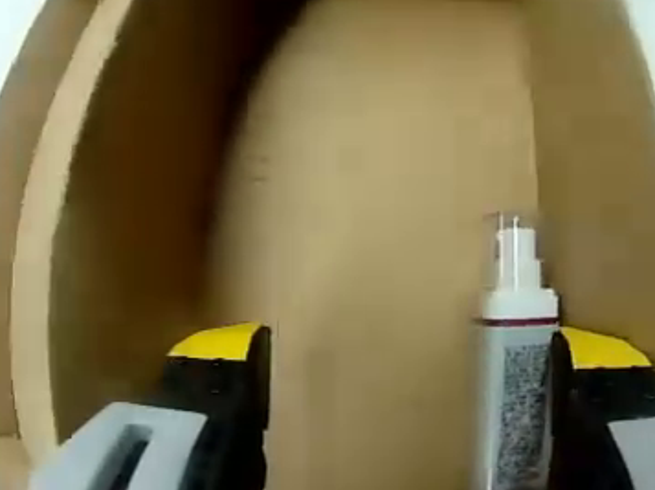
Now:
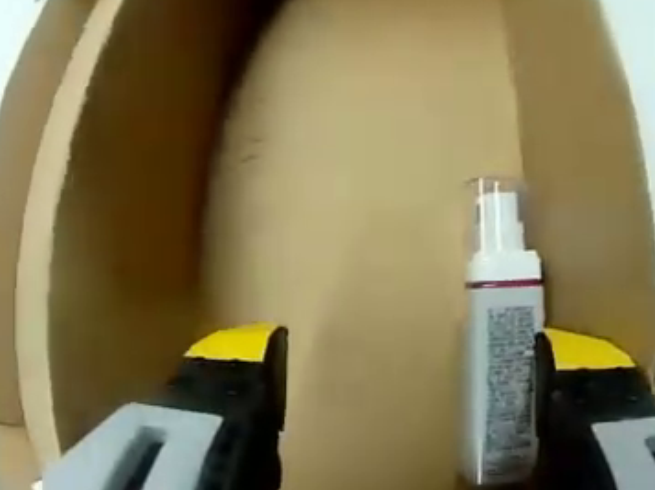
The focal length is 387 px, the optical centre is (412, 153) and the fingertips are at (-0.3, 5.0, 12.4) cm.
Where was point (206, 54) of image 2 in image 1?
[218, 58]
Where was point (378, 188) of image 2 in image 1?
[392, 206]
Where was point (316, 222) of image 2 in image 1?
[327, 237]
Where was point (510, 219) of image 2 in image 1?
[529, 256]
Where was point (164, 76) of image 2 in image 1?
[173, 82]
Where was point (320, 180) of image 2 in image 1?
[332, 195]
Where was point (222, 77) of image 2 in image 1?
[234, 84]
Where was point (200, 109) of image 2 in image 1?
[210, 114]
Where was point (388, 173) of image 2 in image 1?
[402, 192]
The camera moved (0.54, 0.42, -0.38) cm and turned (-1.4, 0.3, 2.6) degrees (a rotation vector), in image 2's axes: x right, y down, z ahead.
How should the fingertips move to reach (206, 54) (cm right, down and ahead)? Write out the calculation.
In image 1: (218, 58)
Lens distortion: too large to triangulate
Estimated depth ≈ 15.9 cm
Right of the camera ≈ -9.7 cm
Down from the camera ≈ -4.6 cm
From the fingertips = (right, down, depth) - fingertips = (-9.7, -4.6, 15.9) - (-0.3, 5.0, 12.4) = (-9.4, -9.6, 3.5) cm
Between the fingers? no
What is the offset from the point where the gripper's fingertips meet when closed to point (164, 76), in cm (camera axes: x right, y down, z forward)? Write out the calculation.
In image 1: (173, 82)
Lens distortion: too large to triangulate
Estimated depth ≈ 13.0 cm
Right of the camera ≈ -10.0 cm
Down from the camera ≈ -3.1 cm
From the fingertips = (right, down, depth) - fingertips = (-10.0, -3.1, 13.0) - (-0.3, 5.0, 12.4) = (-9.7, -8.1, 0.6) cm
Between the fingers? no
